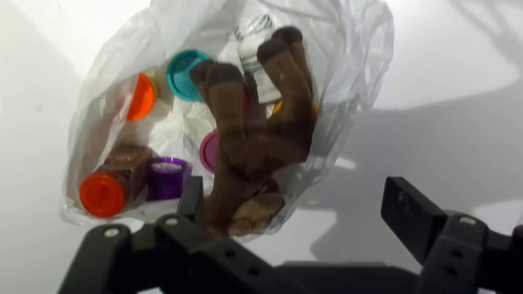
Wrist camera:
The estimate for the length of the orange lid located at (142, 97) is 4.4 cm.
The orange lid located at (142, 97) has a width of 2.3 cm.
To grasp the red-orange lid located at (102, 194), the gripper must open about 4.5 cm.
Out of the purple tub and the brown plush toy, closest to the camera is the brown plush toy.
